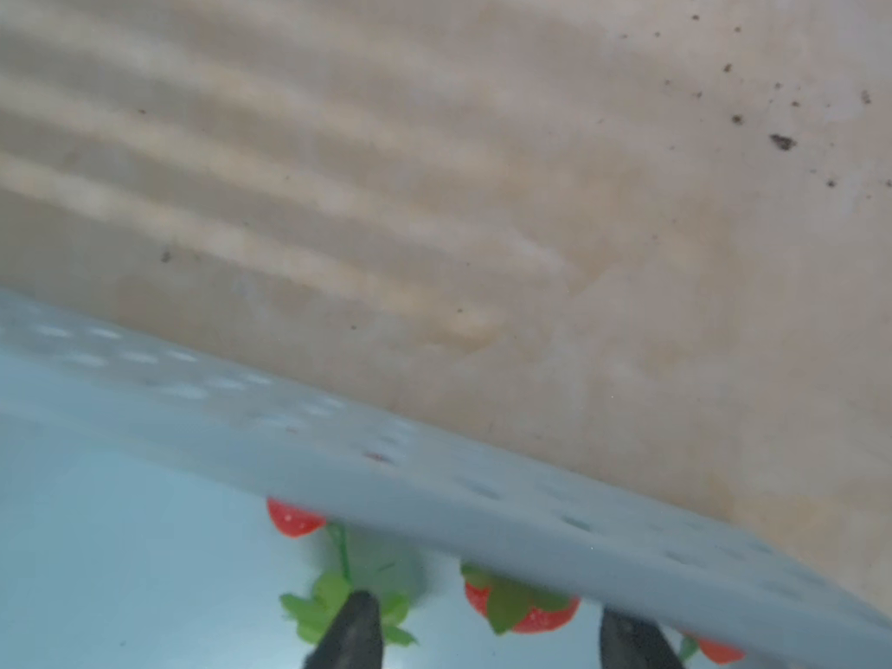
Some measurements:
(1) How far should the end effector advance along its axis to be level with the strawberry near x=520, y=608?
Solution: Approx. 1.7 centimetres.
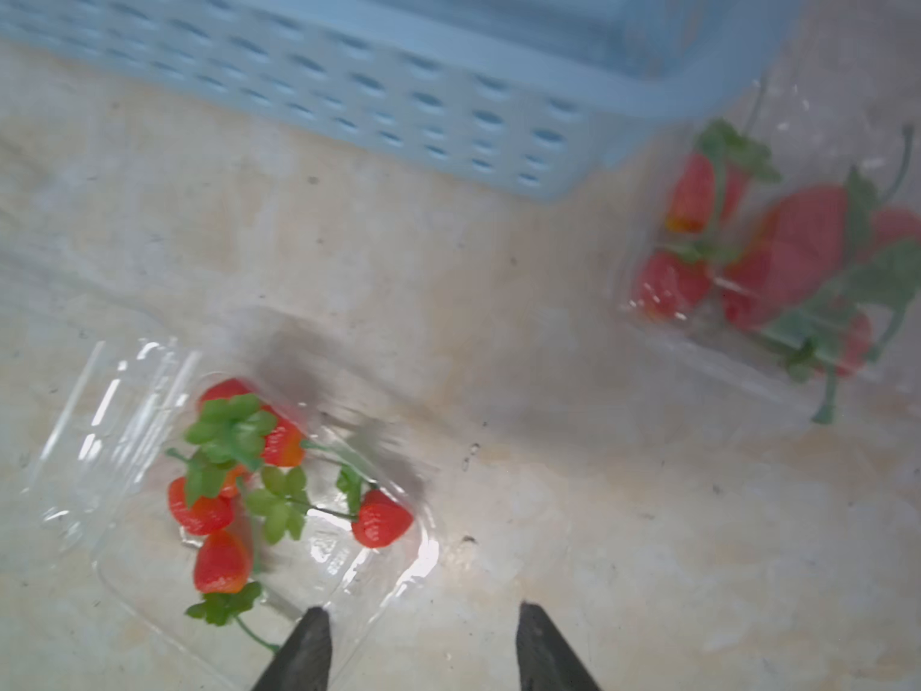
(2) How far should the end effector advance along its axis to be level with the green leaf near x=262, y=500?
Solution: Approx. 5.2 centimetres.
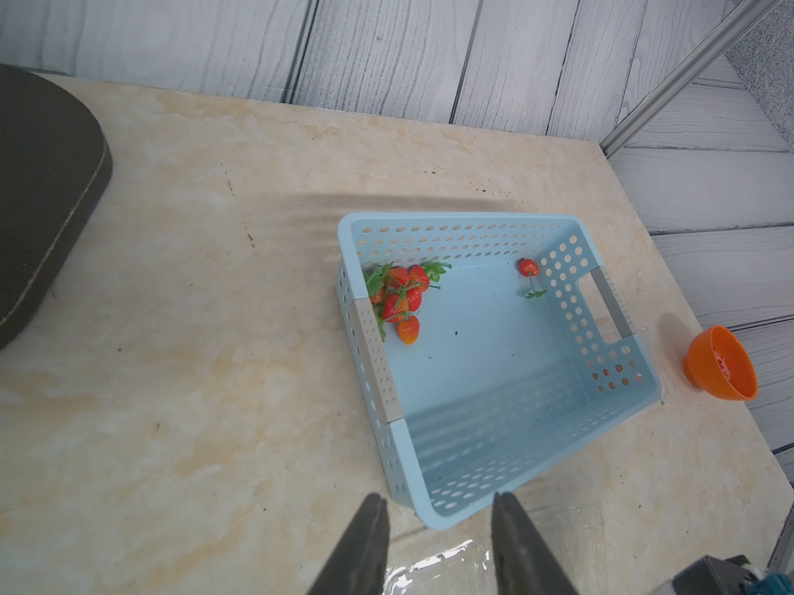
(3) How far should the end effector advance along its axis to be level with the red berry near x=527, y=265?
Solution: Approx. 32.8 centimetres.
